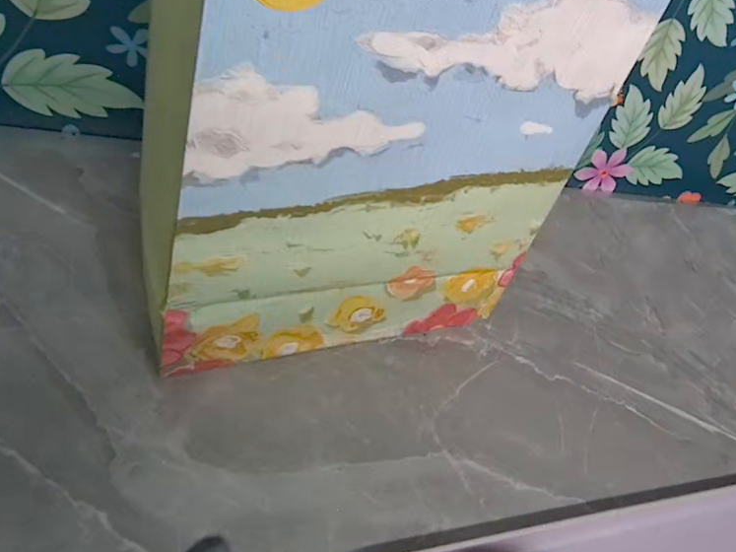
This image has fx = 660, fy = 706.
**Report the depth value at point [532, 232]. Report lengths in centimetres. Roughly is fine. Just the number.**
41

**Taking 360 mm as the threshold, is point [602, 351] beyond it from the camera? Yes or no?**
Yes.

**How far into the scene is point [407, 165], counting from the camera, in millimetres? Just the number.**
328

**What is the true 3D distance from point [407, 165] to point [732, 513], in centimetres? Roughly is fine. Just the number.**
32

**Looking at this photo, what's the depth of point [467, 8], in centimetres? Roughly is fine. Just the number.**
26

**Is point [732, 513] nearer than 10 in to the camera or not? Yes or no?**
No.

